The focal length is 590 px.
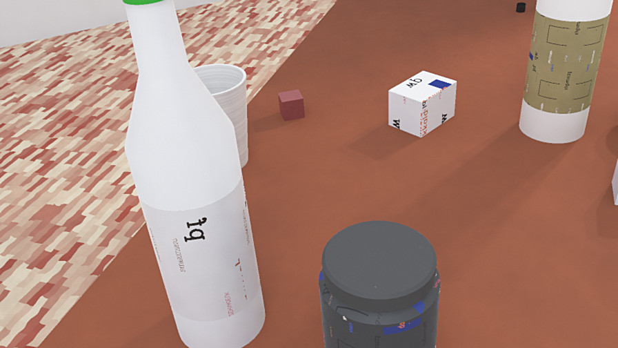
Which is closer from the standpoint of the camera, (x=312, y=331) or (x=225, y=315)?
(x=225, y=315)

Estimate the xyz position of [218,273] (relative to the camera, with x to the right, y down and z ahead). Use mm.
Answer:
(-67, 74, 439)

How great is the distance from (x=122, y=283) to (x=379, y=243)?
11.71 inches

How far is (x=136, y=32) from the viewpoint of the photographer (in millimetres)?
356

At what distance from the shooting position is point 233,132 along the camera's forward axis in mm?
410

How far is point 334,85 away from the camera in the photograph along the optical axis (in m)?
0.878

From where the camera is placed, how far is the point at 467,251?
564 mm

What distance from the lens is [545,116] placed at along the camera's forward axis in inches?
27.27

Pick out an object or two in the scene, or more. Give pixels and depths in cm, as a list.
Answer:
- cube [291,105]: 78.9 cm
- jar [379,288]: 34.3 cm
- box [421,103]: 71.1 cm

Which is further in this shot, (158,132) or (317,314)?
(317,314)

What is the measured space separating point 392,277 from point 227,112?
1.174 ft

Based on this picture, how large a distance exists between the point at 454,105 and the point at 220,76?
0.303m

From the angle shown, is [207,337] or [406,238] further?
[207,337]

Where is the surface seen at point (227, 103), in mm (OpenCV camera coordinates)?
(-89, -76, 647)

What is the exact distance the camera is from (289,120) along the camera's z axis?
800 mm

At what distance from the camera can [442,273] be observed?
543mm

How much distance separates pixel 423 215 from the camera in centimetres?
61.4

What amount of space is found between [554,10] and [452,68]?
0.271 metres
